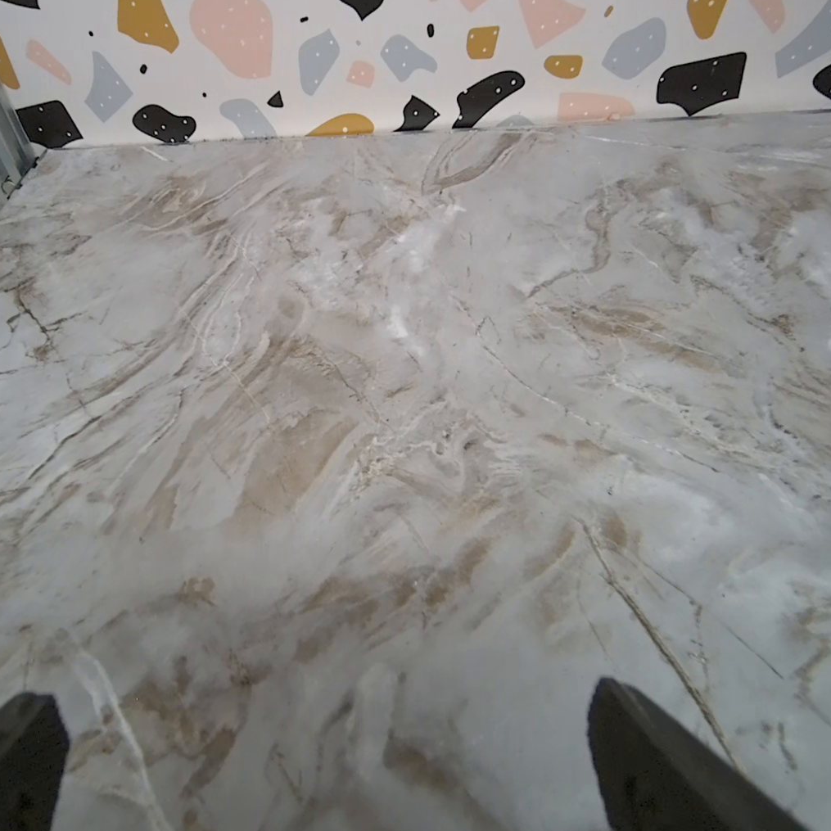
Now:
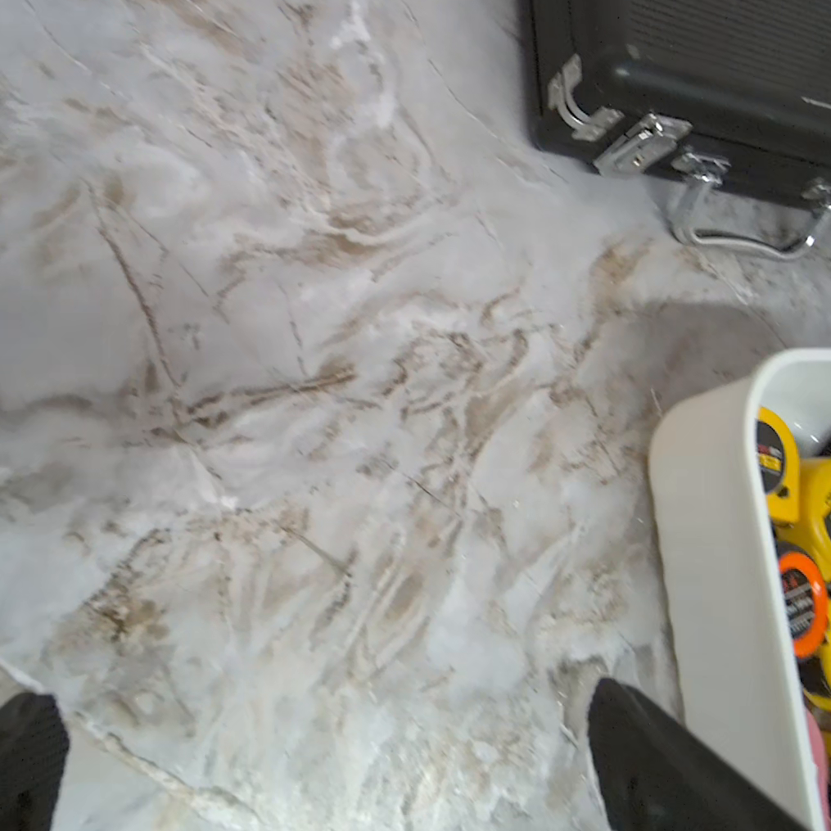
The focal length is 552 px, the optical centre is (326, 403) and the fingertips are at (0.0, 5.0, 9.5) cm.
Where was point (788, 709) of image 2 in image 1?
out of view
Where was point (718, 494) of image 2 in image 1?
out of view
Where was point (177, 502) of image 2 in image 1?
out of view
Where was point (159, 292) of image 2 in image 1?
[705, 668]
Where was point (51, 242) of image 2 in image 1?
[551, 594]
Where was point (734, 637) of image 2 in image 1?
out of view
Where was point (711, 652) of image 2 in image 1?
out of view
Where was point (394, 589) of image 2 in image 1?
out of view
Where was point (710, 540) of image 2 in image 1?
out of view
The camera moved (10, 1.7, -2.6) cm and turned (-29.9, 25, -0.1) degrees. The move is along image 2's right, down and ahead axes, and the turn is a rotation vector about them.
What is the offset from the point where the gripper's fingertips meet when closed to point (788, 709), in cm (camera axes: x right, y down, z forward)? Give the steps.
Same point in image 1: out of view, so can't triangulate
Depth by eye ≈ 21.8 cm
Right of the camera ≈ 18.3 cm
Down from the camera ≈ 11.3 cm
From the fingertips = (right, down, depth) - fingertips = (18.3, 11.3, 21.8) - (0.0, 5.0, 9.5) = (18.3, 6.3, 12.3) cm
Would the fingertips close on that exact spot? no
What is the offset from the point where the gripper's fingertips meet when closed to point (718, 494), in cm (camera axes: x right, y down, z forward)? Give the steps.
Same point in image 1: out of view, so can't triangulate
Depth by eye ≈ 25.2 cm
Right of the camera ≈ 17.9 cm
Down from the camera ≈ 3.9 cm
From the fingertips = (right, down, depth) - fingertips = (17.9, 3.9, 25.2) - (0.0, 5.0, 9.5) = (17.9, -1.1, 15.7) cm
Would the fingertips close on that exact spot? no
